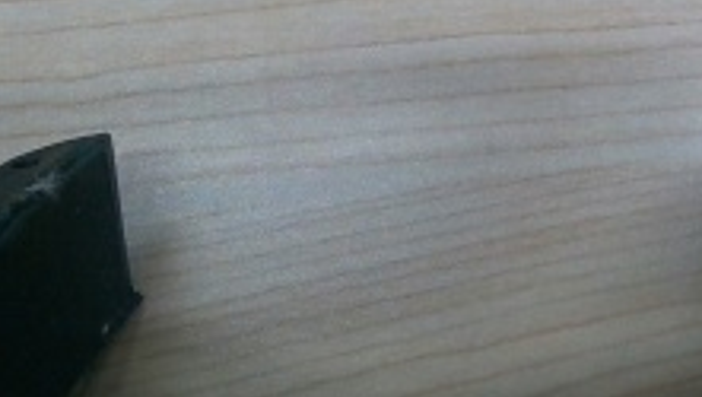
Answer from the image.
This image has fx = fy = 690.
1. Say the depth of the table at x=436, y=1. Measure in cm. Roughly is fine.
12
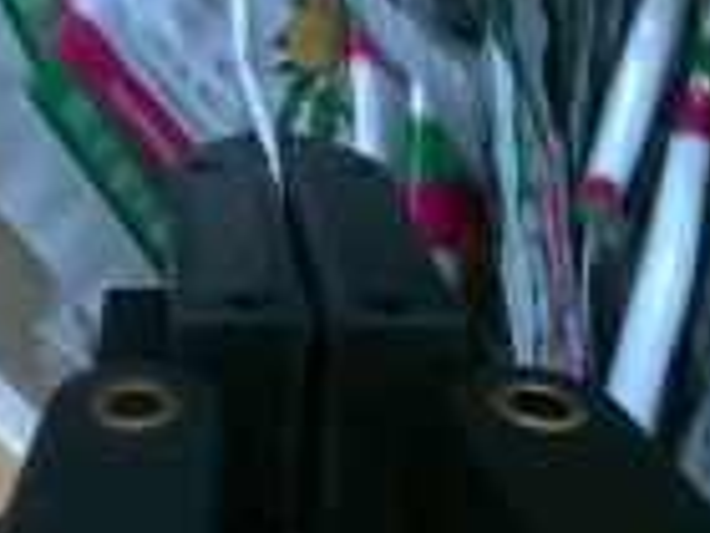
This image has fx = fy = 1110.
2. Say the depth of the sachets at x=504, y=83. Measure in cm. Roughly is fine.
14
